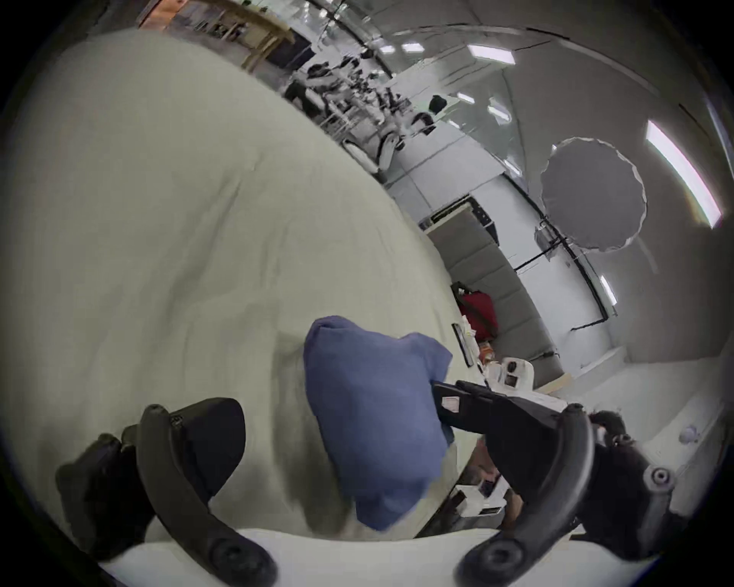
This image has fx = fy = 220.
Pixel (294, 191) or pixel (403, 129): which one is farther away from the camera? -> pixel (403, 129)
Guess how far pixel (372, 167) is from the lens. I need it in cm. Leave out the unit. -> 223.0
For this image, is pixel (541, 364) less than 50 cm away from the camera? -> no
